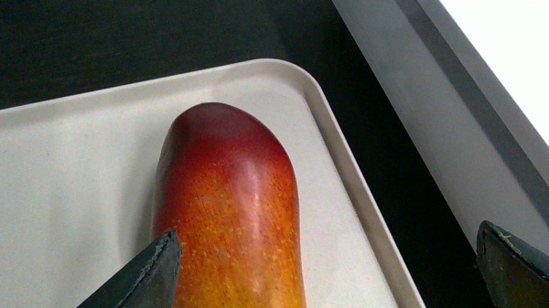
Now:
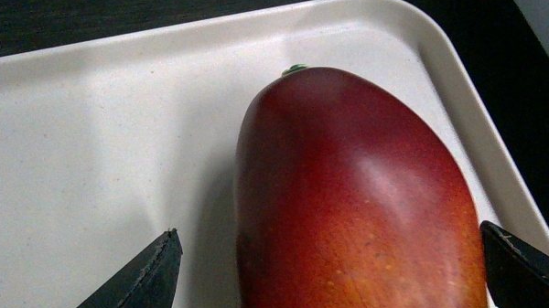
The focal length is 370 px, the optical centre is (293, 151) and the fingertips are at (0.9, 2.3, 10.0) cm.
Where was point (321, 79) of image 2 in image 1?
[208, 106]
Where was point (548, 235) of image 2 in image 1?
[375, 207]
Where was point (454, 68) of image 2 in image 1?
[322, 104]
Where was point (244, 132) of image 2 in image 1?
[165, 141]
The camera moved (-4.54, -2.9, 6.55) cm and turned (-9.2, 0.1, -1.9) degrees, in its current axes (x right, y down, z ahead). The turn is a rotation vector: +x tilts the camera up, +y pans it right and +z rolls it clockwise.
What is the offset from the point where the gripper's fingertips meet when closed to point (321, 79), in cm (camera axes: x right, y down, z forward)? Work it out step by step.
Match in image 1: (208, 106)
Lens distortion: small
With the camera's turn undone = (208, 106) rotated by (9.2, -0.1, 1.9) degrees = (207, 41)
Shift in x = 207 - 321 = -114 px
Pixels from centre = 207 - 293 = -86 px
Depth = (focal length · move right - pixels from centre · move ahead) / shift = (370 · (-4.54) - (-86) · 6.55) / (-114) = (-1679.8 - (-563.3)) / (-114) = -1116.5 / (-114) = 9.8 cm
Right of the camera = (x - centre x) · depth / focal length = (321 - 293) · 9.8 / 370 = 0.7 cm
Down from the camera = (y - centre y) · depth / focal length = (79 - 151) · 9.8 / 370 = -1.9 cm
From the fingertips = (right, down, depth) - fingertips = (0.7, -1.9, 9.8) - (0.9, 2.3, 10.0) = (-0.2, -4.2, -0.2) cm
Between the fingers? no
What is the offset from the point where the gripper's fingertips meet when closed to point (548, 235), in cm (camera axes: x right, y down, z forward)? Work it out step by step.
Match in image 1: (375, 207)
Lens distortion: small
With the camera's turn undone = (375, 207) rotated by (9.2, -0.1, 1.9) degrees = (372, 150)
Shift in x = 372 - 548 = -176 px
Pixels from centre = 372 - 293 = 79 px
Depth = (focal length · move right - pixels from centre · move ahead) / shift = (370 · (-4.54) - 79 · 6.55) / (-176) = (-1679.8 - 517.45) / (-176) = -2197.25 / (-176) = 12.5 cm
Right of the camera = (x - centre x) · depth / focal length = (548 - 293) · 12.5 / 370 = 8.6 cm
Down from the camera = (y - centre y) · depth / focal length = (235 - 151) · 12.5 / 370 = 2.8 cm
From the fingertips = (right, down, depth) - fingertips = (8.6, 2.8, 12.5) - (0.9, 2.3, 10.0) = (7.7, 0.5, 2.5) cm
Between the fingers? no
